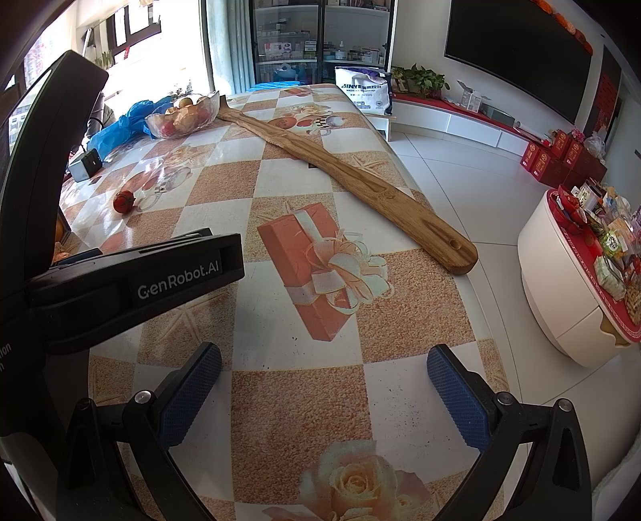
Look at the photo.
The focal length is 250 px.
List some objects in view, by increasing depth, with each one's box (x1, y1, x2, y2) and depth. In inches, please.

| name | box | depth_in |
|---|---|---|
| long wooden stick | [217, 96, 478, 275] | 5.4 |
| red gift box | [258, 203, 393, 341] | 5.6 |
| small red fruit | [113, 190, 135, 214] | 6.6 |
| small red fruit | [159, 121, 176, 137] | 10.2 |
| white and blue package | [335, 67, 392, 115] | 46.8 |
| green potted plant | [404, 64, 450, 99] | 52.1 |
| small gray box | [479, 103, 515, 127] | 55.6 |
| white tv stand | [393, 98, 529, 155] | 57.6 |

